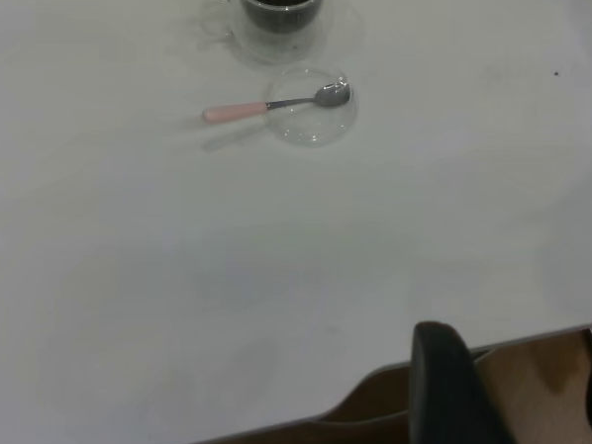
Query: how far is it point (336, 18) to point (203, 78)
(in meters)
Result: ~0.148 m
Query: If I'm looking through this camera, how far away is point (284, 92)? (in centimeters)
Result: Estimated at 56.7 cm.
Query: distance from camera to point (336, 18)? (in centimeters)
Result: Close to 60.9 cm.
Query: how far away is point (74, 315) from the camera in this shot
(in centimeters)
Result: Somewhere near 47.4 cm.
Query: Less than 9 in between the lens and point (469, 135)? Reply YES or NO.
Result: NO
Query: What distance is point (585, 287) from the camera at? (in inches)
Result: I'd estimate 19.4 in.
